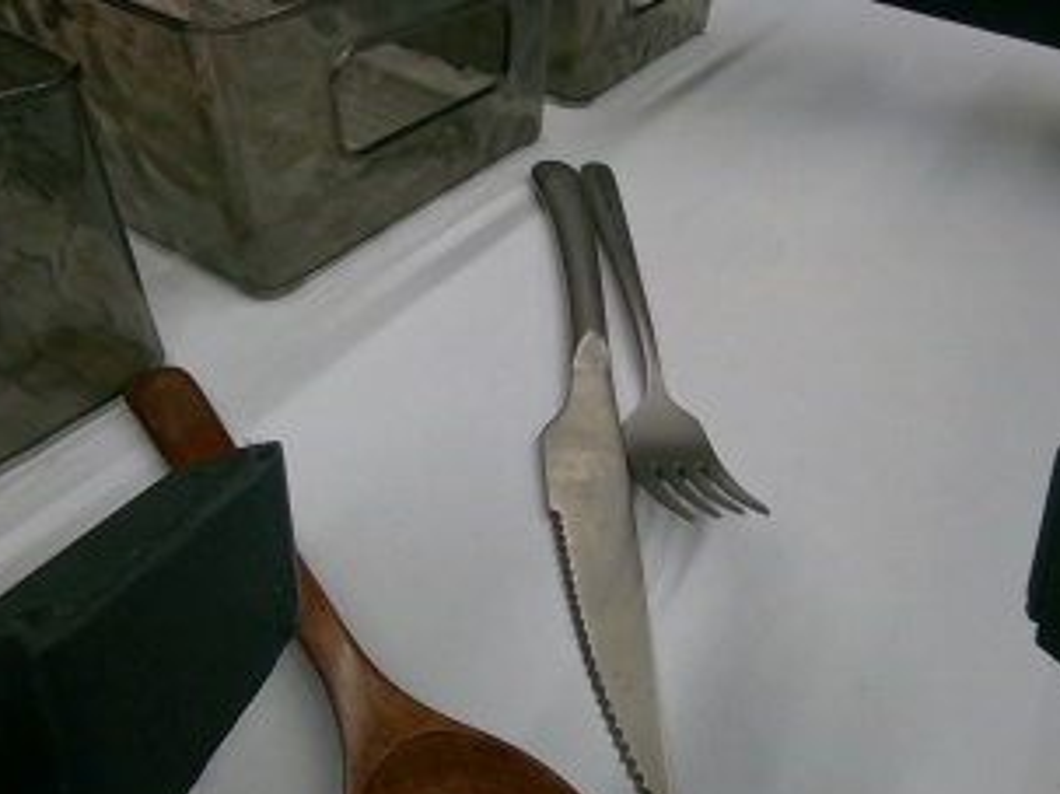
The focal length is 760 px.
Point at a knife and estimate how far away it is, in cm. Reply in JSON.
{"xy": [585, 480], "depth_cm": 18.7}
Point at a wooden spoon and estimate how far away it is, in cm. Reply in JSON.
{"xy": [439, 781], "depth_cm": 12.4}
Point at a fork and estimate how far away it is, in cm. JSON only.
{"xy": [680, 473], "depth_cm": 19.1}
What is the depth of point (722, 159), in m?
0.323
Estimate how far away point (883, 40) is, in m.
0.454
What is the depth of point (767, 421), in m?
0.215
